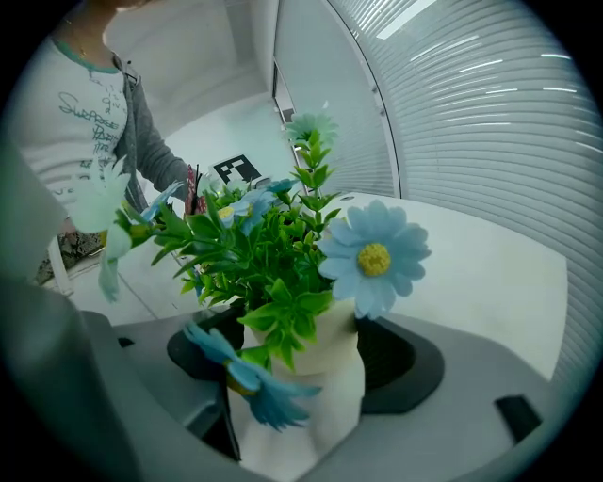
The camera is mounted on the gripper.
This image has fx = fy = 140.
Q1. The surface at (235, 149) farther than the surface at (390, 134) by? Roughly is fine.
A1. about 1.6 m

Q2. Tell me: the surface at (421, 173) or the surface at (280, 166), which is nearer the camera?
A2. the surface at (421, 173)

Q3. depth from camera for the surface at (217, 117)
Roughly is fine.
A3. about 1.8 m

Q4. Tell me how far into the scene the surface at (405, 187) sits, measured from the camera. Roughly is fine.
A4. about 0.5 m

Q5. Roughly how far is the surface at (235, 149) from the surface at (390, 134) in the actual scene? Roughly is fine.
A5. about 2.4 m

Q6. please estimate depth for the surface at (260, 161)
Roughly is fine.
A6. about 2.2 m

